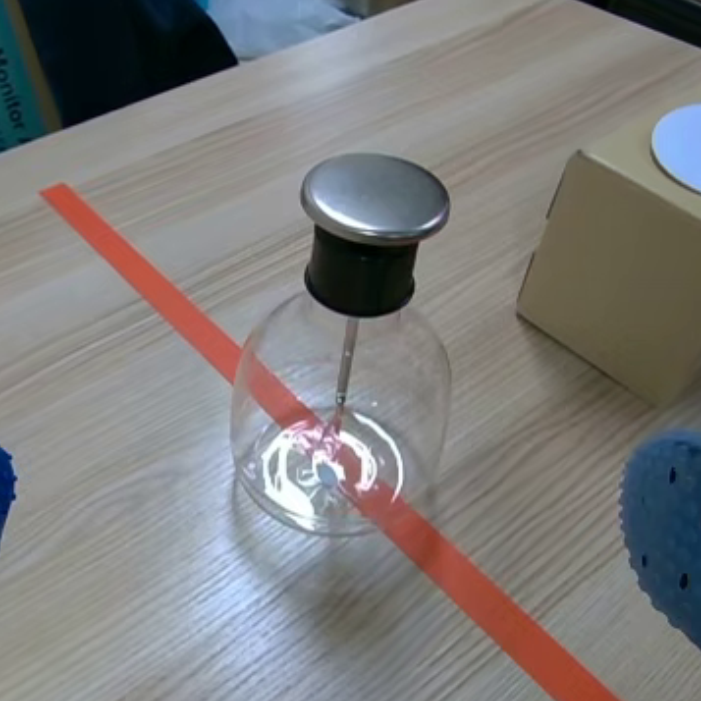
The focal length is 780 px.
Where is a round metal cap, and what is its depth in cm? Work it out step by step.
Pixel: (366, 199)
Opposite edges: (301, 199), (448, 199)
Size in the image = 448 - 301 = 147 px
True size ≈ 4.8 cm
Distance = focal length · true size / size in the image = 780 · 4.8 / 147 = 25.5 cm
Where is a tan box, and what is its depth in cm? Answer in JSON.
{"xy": [647, 269], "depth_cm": 36.2}
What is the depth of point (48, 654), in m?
0.316
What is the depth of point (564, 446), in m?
0.382
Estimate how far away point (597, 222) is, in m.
0.370
